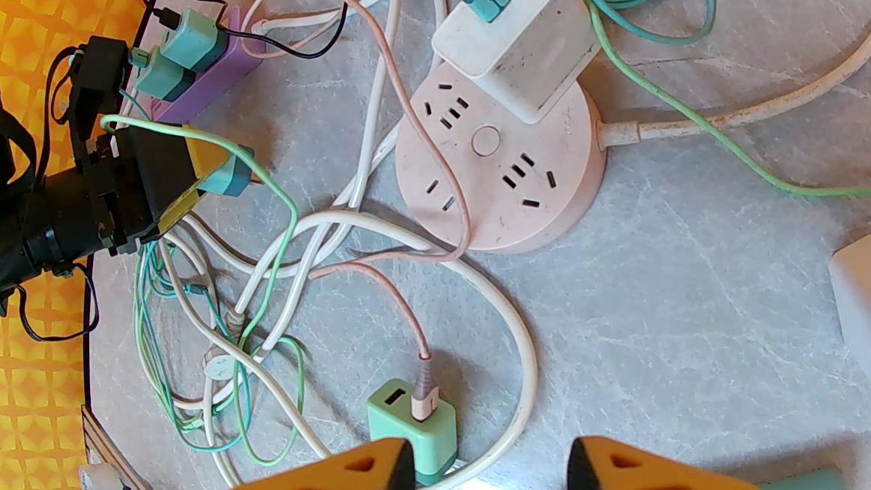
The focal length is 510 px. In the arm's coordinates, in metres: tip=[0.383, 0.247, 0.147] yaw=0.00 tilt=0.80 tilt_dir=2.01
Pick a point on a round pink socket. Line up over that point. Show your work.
Round pink socket: pixel (498, 155)
Where the gripper would land: (610, 363)
Error right in the picture ≈ -0.041 m
Error up in the picture ≈ 0.094 m
Picture right, in the arm's axes = (cos(yaw), sin(yaw)) = (cos(0.00), sin(0.00)) = (1.000, 0.000)
Picture up, in the arm's axes = (-sin(yaw), cos(yaw)) = (0.000, 1.000)
Move = error right × picture right + error up × picture up = -0.041 × (1.000, 0.000) + 0.094 × (0.000, 1.000) = (-0.041, 0.094) m
Target = tip + move = (0.383, 0.247) + (-0.041, 0.094) = (0.342, 0.341) m
Length of the move = √((-0.041)² + 0.094²) = 0.103 m
Lined up before the move (within 0.02 m)? 0.103 ≥ 0.02, so no
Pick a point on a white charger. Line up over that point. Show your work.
White charger: pixel (519, 28)
Where the gripper would land: (610, 363)
Error right in the picture ≈ -0.010 m
Error up in the picture ≈ 0.121 m
Picture right, in the arm's axes = (cos(yaw), sin(yaw)) = (cos(0.00), sin(0.00)) = (1.000, 0.000)
Picture up, in the arm's axes = (-sin(yaw), cos(yaw)) = (0.000, 1.000)
Move = error right × picture right + error up × picture up = -0.010 × (1.000, 0.000) + 0.121 × (0.000, 1.000) = (-0.010, 0.121) m
Target = tip + move = (0.383, 0.247) + (-0.010, 0.121) = (0.373, 0.368) m
Length of the move = √((-0.010)² + 0.121²) = 0.121 m
Lined up before the move (within 0.02 m)? 0.121 ≥ 0.02, so no
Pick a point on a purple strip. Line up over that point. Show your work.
Purple strip: pixel (218, 69)
Where the gripper would land: (610, 363)
Error right in the picture ≈ -0.282 m
Error up in the picture ≈ 0.205 m
Picture right, in the arm's axes = (cos(yaw), sin(yaw)) = (cos(0.00), sin(0.00)) = (1.000, 0.000)
Picture up, in the arm's axes = (-sin(yaw), cos(yaw)) = (0.000, 1.000)
Move = error right × picture right + error up × picture up = -0.282 × (1.000, 0.000) + 0.205 × (0.000, 1.000) = (-0.282, 0.205) m
Target = tip + move = (0.383, 0.247) + (-0.282, 0.205) = (0.101, 0.452) m
Length of the move = √((-0.282)² + 0.205²) = 0.349 m
Lined up before the move (within 0.02 m)? 0.349 ≥ 0.02, so no
